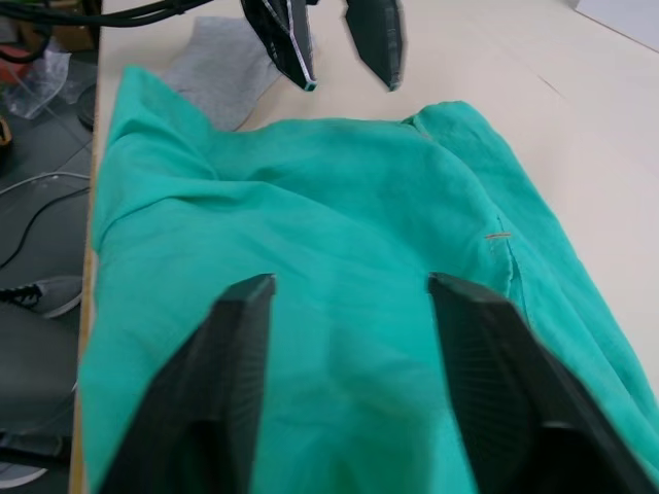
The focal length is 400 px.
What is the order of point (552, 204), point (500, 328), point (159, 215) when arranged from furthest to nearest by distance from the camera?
point (552, 204), point (159, 215), point (500, 328)

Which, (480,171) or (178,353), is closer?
(178,353)

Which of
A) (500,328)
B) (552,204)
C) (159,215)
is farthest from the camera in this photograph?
(552,204)

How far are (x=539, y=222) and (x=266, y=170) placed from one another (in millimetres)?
149

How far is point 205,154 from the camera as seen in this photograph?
254 millimetres

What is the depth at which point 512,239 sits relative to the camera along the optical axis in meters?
0.182

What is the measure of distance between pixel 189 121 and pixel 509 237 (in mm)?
204

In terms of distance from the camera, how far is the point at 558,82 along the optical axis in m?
0.351

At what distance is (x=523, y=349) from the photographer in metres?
0.065

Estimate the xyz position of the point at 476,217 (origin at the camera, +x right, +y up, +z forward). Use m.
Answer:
(0.071, 0.013, 0.185)

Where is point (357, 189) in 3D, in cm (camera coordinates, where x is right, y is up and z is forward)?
(1.8, 3.0, 21.1)

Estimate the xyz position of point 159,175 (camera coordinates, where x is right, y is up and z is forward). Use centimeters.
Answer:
(-7.6, 3.3, 18.5)

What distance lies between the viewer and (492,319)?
0.235ft

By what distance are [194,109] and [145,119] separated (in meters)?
0.072

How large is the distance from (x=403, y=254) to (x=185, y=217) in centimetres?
10.0

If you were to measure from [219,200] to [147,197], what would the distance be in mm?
30

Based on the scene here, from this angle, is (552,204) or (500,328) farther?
(552,204)

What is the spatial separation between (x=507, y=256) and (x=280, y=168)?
0.411ft

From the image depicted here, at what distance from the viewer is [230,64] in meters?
0.344

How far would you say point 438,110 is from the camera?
253 millimetres

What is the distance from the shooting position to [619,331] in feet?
0.575

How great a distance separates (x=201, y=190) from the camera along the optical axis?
0.179m
